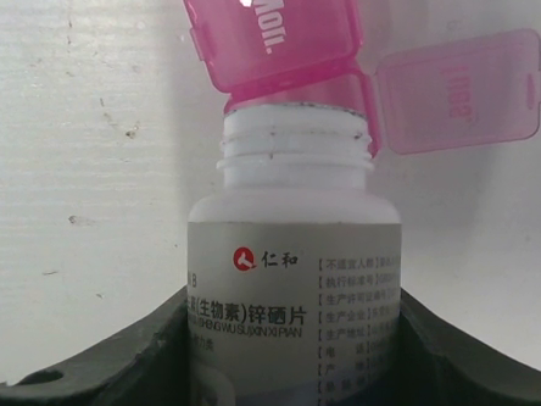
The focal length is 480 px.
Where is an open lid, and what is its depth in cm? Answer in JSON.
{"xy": [458, 94], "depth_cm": 11.8}
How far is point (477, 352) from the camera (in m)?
0.087
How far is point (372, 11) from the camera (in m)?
0.132
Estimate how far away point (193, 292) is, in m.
0.104
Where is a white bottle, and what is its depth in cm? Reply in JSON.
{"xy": [291, 324], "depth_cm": 9.1}
